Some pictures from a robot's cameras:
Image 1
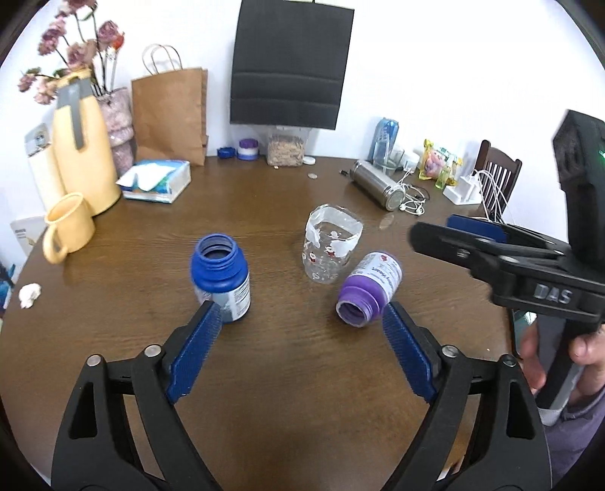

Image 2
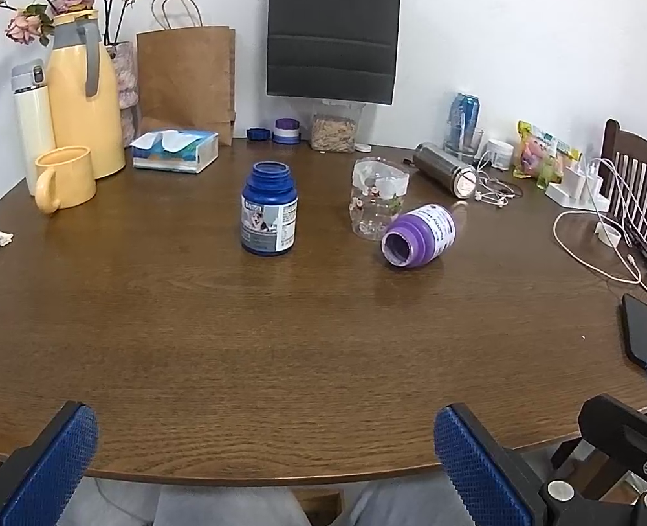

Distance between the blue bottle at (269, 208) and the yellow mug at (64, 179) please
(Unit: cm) about 33 centimetres
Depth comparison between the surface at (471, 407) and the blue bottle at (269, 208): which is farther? the blue bottle at (269, 208)
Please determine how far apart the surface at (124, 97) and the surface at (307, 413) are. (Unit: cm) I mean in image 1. about 71 centimetres
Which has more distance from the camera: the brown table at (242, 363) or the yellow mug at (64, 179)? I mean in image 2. the yellow mug
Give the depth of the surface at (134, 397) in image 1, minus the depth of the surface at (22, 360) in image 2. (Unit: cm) -11 centimetres
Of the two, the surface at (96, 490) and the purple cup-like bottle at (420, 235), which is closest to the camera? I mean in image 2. the purple cup-like bottle at (420, 235)
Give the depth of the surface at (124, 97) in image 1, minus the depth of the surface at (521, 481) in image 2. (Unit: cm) 30 centimetres
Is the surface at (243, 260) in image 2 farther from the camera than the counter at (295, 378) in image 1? yes
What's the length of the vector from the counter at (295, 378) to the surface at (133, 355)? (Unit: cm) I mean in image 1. about 19 centimetres
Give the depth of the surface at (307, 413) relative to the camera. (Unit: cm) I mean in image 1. about 19 centimetres
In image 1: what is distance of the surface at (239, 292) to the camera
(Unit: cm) about 23 centimetres
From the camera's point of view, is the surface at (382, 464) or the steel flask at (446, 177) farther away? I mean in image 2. the steel flask at (446, 177)
